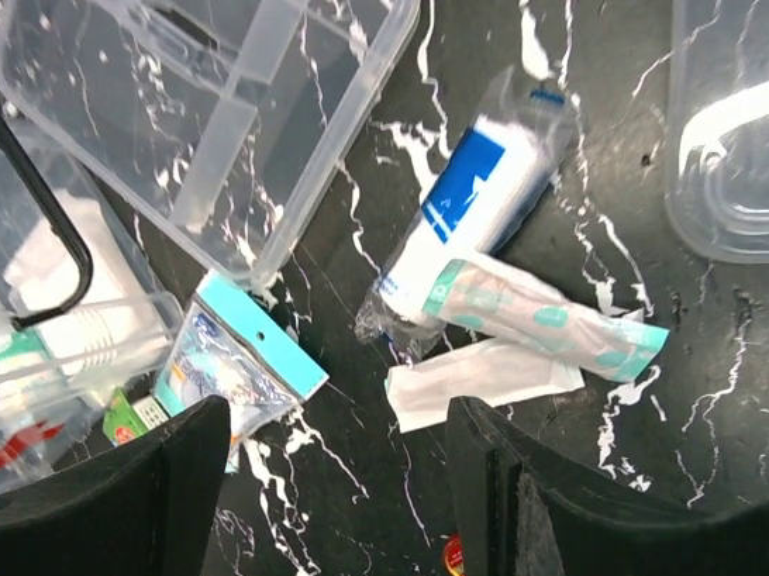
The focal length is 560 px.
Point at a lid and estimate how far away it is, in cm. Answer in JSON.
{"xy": [742, 71], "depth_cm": 18.6}
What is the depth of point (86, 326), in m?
0.255
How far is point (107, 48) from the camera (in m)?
0.293
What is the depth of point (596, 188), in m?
0.212
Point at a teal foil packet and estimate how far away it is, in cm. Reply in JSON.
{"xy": [483, 295], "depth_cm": 20.5}
